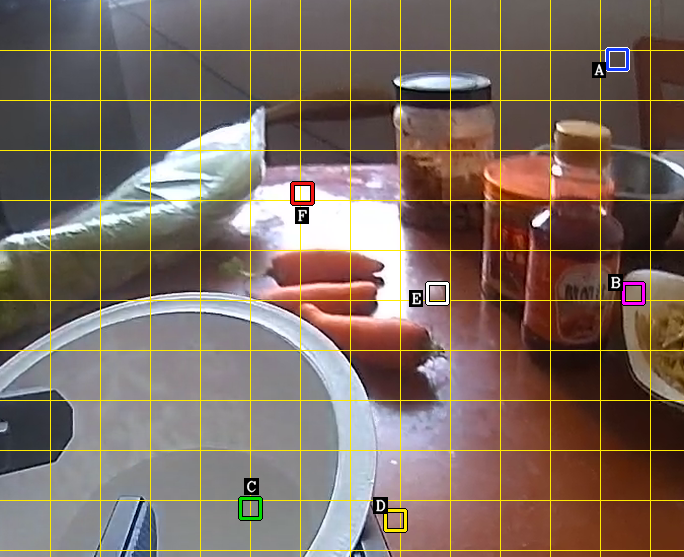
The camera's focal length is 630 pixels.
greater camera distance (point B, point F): point F
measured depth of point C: 146 mm
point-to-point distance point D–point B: 248 mm
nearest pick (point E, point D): point D
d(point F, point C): 591 mm
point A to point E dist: 1098 mm
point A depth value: 1277 mm
